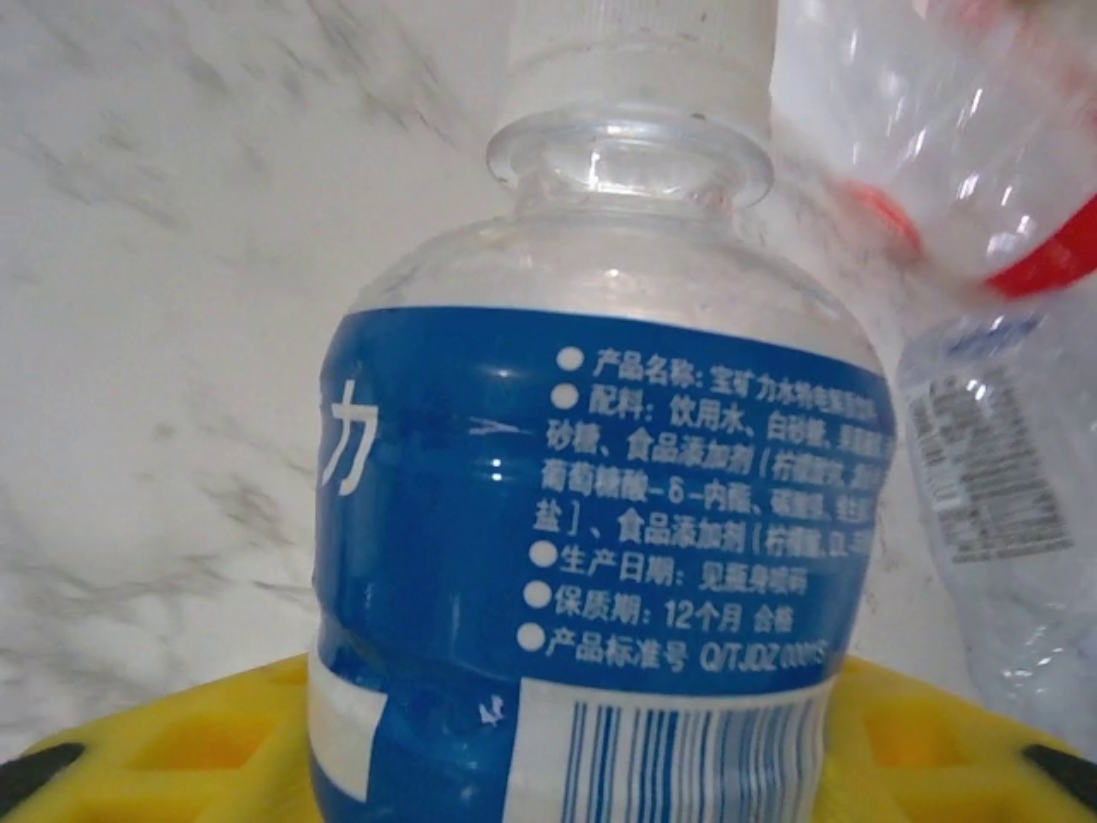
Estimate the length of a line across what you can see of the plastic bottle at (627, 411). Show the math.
True size ~ 5.9 cm
Opposite edges: (323, 411), (892, 411)
Size in the image = 892 - 323 = 569 px
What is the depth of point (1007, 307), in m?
0.173
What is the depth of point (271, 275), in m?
0.240
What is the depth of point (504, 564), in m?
0.055
